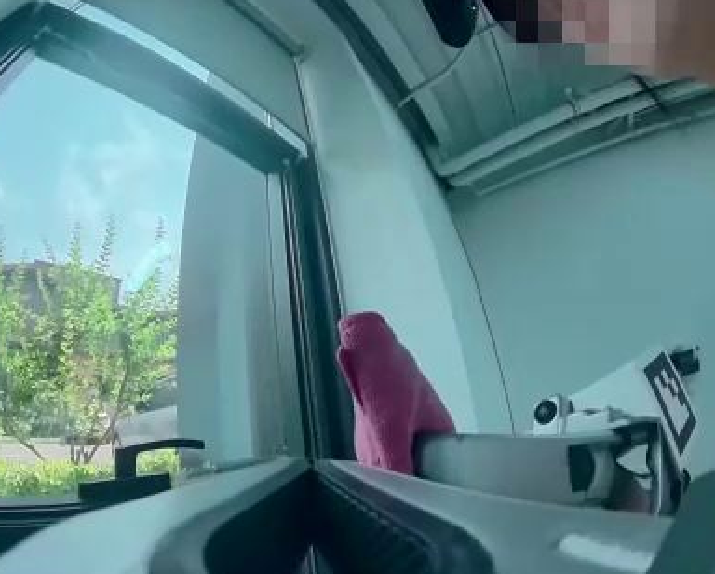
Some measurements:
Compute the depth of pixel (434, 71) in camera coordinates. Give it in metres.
I'd say 1.436 m.
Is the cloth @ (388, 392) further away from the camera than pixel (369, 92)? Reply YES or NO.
NO.
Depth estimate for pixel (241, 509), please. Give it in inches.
Roughly 2.2 in.
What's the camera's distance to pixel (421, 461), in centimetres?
Approximately 10.0 cm.
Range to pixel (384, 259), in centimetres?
The depth is 60.0 cm.
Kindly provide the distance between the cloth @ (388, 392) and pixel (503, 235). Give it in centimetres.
approx 204.8 cm
